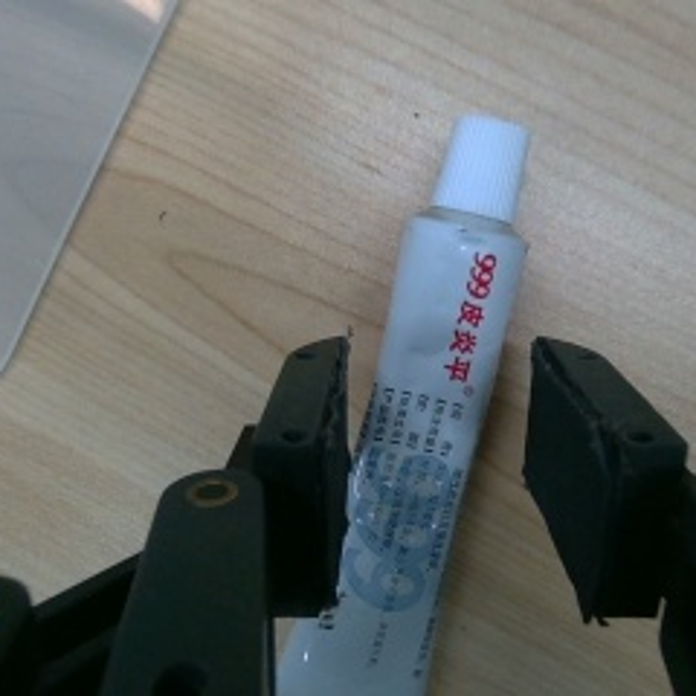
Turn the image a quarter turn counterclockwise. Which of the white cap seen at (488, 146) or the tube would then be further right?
the tube
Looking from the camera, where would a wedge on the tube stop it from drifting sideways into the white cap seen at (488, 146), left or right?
right
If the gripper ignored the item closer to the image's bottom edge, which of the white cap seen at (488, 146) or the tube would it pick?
the white cap
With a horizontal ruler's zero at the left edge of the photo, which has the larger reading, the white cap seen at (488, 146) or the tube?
the white cap
